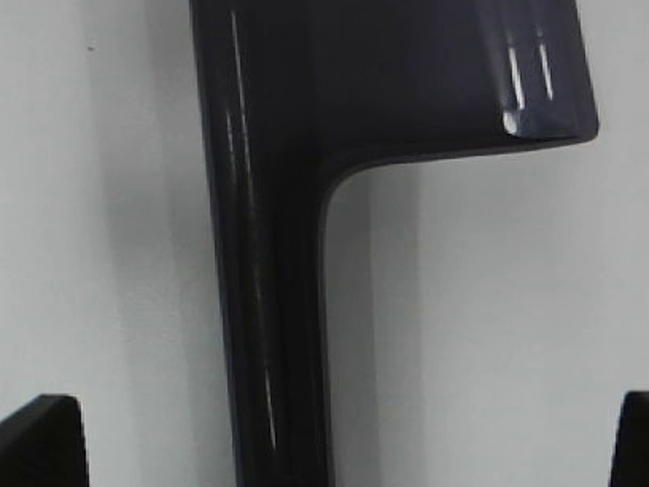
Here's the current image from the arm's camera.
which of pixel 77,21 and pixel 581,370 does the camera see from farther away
pixel 581,370
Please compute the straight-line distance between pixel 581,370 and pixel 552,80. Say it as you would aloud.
ninety-two millimetres
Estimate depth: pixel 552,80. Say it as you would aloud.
two hundred twenty-eight millimetres
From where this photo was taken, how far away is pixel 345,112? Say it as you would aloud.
two hundred twenty-two millimetres
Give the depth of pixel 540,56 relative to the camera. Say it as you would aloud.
two hundred twenty-six millimetres
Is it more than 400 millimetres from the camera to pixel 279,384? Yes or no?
no
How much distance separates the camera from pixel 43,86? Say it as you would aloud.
two hundred fourteen millimetres
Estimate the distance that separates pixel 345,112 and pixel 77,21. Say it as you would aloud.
seventy-six millimetres
